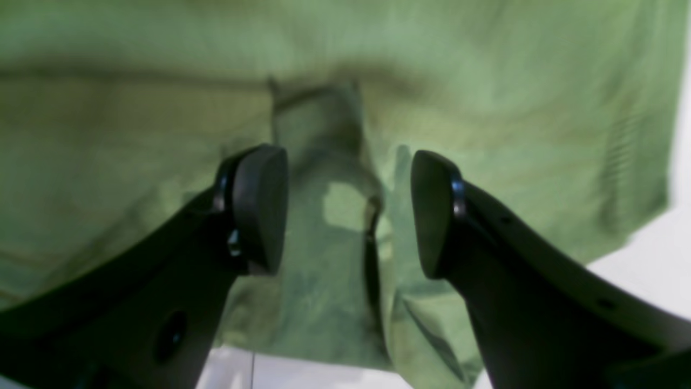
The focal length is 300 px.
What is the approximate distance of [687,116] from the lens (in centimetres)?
14.2

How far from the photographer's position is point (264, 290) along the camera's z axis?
0.184 metres

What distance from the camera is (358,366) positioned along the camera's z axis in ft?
0.683

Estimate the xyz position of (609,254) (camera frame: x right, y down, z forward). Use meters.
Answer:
(0.161, 0.037, 0.179)

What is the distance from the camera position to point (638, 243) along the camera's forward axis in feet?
0.574

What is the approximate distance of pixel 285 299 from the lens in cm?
18.6

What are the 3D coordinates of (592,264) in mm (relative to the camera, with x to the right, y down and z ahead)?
(152, 43, 181)

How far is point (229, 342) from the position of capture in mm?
194

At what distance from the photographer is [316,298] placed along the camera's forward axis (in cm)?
18.6

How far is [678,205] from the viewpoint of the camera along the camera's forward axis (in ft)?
0.535

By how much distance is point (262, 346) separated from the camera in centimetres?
19.7

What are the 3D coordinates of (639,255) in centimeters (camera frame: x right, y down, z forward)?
(18.0, 3.7, 17.9)
